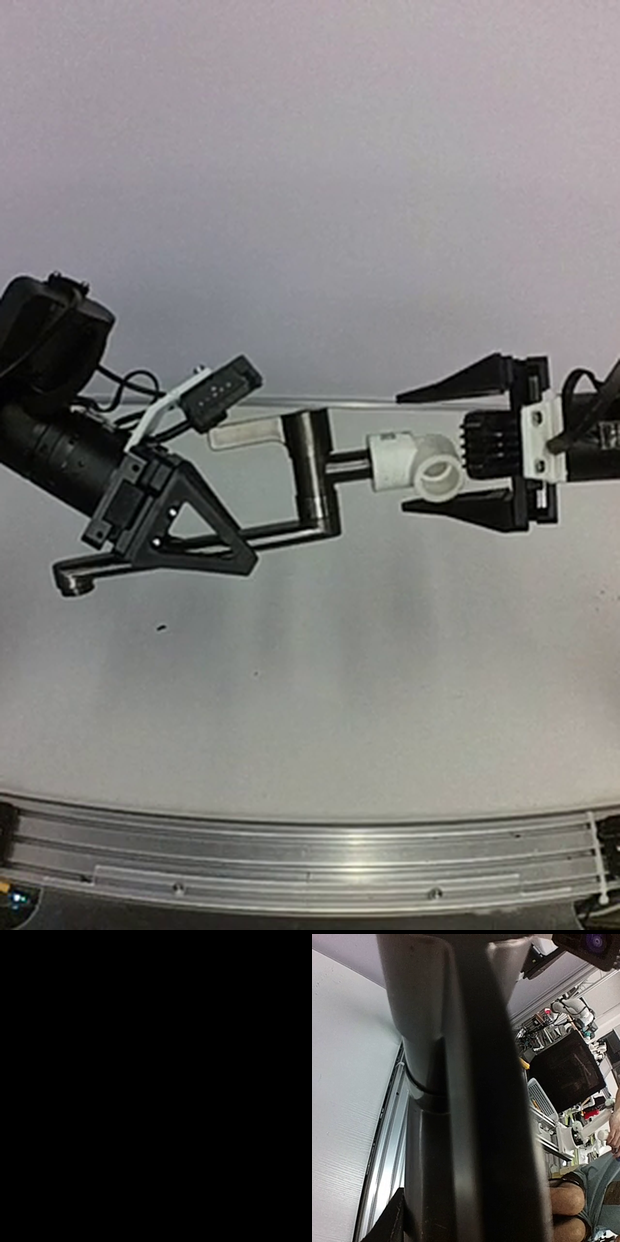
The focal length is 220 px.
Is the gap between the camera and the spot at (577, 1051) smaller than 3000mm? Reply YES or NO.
YES

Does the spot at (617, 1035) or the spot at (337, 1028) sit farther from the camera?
spot at (617, 1035)

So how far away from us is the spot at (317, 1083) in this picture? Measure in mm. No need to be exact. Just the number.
359

